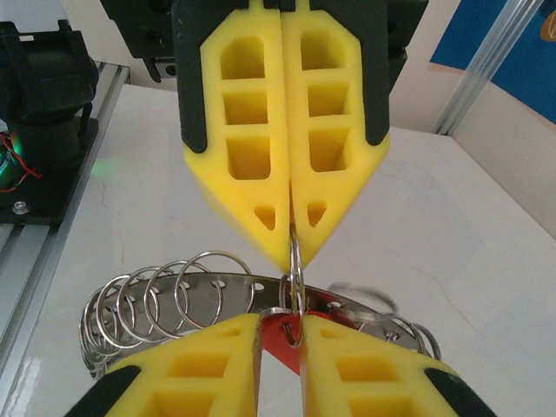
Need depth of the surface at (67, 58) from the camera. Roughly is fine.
Approximately 31 cm.

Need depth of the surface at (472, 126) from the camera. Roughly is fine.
Approximately 78 cm.

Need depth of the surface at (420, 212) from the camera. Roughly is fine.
Approximately 52 cm.

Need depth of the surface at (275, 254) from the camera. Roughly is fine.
Approximately 8 cm.

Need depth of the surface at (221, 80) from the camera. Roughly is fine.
Approximately 8 cm.

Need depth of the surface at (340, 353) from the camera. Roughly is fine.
Approximately 7 cm.

